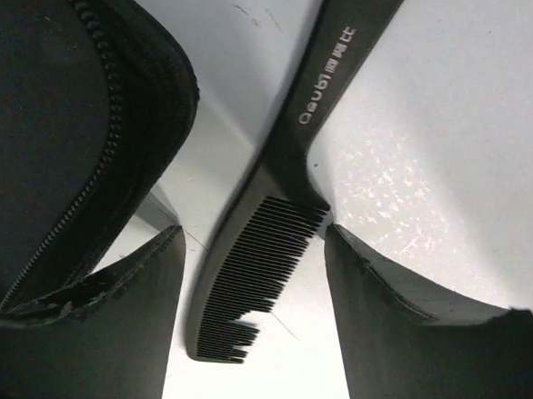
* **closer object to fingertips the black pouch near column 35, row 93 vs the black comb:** the black comb
